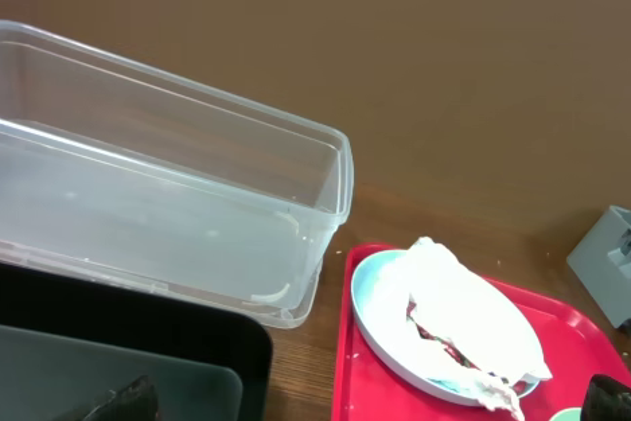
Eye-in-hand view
Prompt: Which direction, left or right, aligns the end effector with the black tray at (4, 295)?
Response: left

Prompt: Approach-axis distance from fingertips to the black tray at (4, 295), please. Round it.
Response: 14 cm

